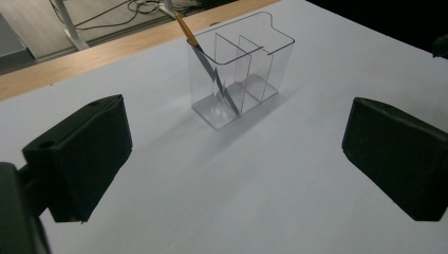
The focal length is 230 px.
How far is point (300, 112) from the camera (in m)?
0.328
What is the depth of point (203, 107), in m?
0.289
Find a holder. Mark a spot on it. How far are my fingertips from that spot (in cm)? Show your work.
Where the fingertips would meet: at (234, 117), depth: about 10.8 cm
Holder: at (240, 72), depth: about 24.8 cm
Forward = object depth - fingertip depth = 24.8 - 10.8 = 14.0 cm
Right of the fingertips: about 1.3 cm
Down from the fingertips: about -5.4 cm
Distance = sqrt(forward^2 + right^2 + down^2) = sqrt(14.0^2 + 1.3^2 + (-5.4)^2) = 15.1 cm
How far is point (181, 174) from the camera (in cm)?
25.4
